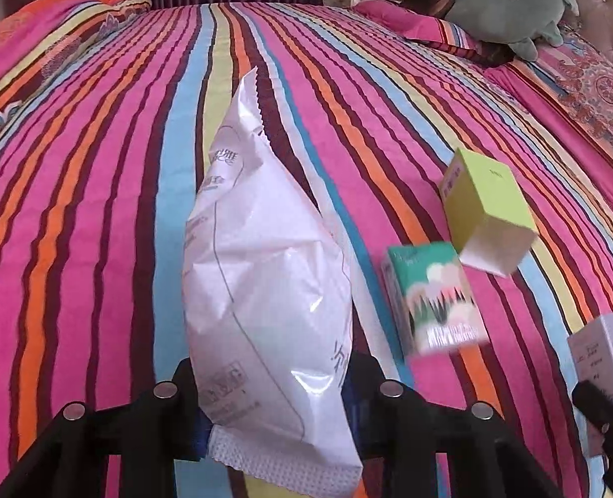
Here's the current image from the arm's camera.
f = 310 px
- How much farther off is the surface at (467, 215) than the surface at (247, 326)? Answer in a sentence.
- It's 13.1 centimetres farther away.
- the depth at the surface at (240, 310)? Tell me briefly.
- Somewhere near 6.6 centimetres.
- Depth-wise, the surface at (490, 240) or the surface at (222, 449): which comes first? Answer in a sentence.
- The surface at (222, 449) sits closer.
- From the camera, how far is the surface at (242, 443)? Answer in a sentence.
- The depth is 7.1 centimetres.
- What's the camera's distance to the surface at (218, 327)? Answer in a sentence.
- It's 6.6 centimetres away.
